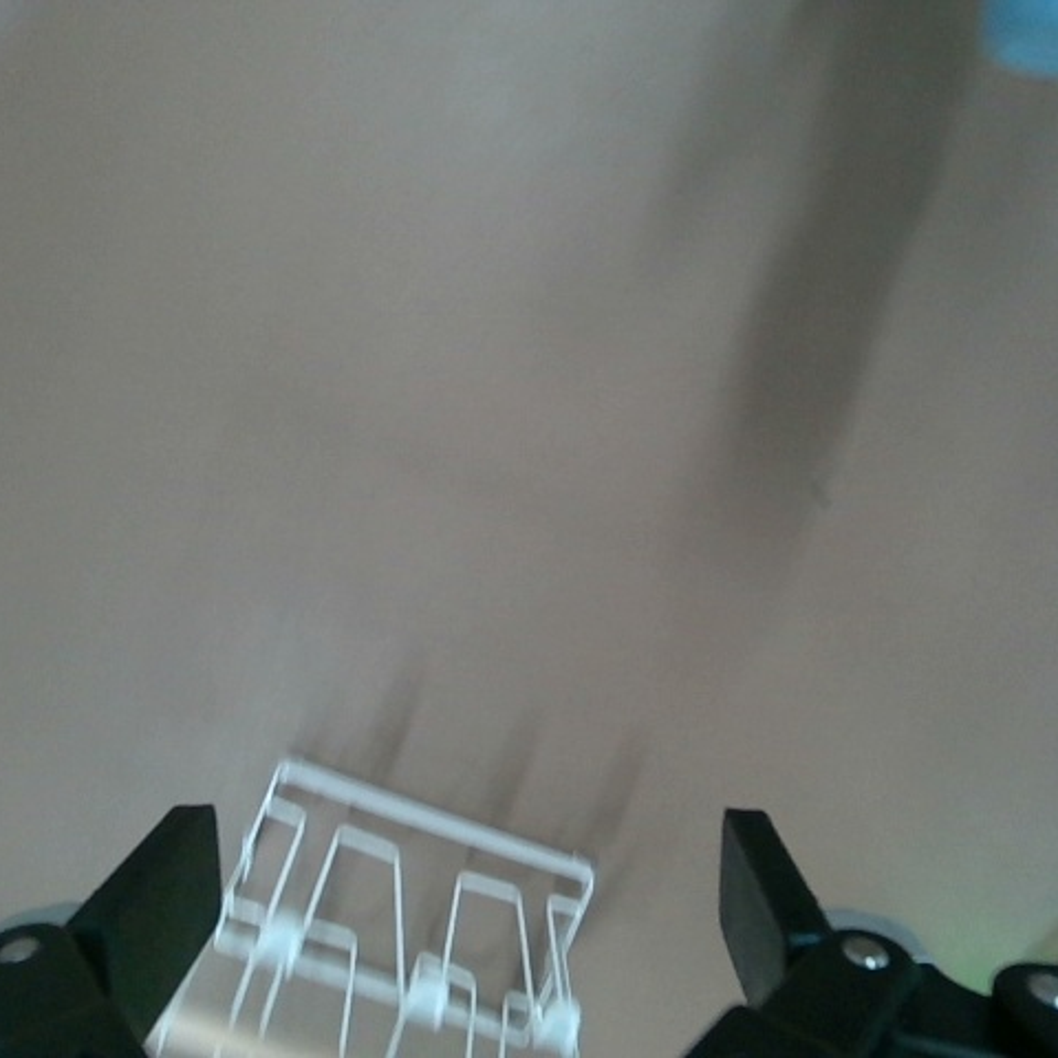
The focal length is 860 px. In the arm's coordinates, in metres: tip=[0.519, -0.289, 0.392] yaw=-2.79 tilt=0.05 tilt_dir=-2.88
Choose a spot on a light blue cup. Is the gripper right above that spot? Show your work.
Light blue cup: pixel (1041, 38)
Going straight down, the gripper lands at: (477, 577)
Offset right in the image ≈ 0.172 m
Offset up in the image ≈ 0.198 m
Image right, in the arm's axes = (cos(yaw), sin(yaw)) = (cos(-2.79), sin(-2.79)) = (-0.939, -0.344)
Image up, in the arm's axes = (-sin(yaw), cos(yaw)) = (0.344, -0.939)
Move = offset right × image right + offset up × image up = 0.172 × (-0.939, -0.344) + 0.198 × (0.344, -0.939) = (-0.093, -0.245) m
Goal = tip + move = (0.519, -0.289) + (-0.093, -0.245) = (0.426, -0.534) m
Length of the move = √((-0.093)² + (-0.245)²) = 0.262 m
Lined up (within 0.02 m)? 0.262 ≥ 0.02, so no
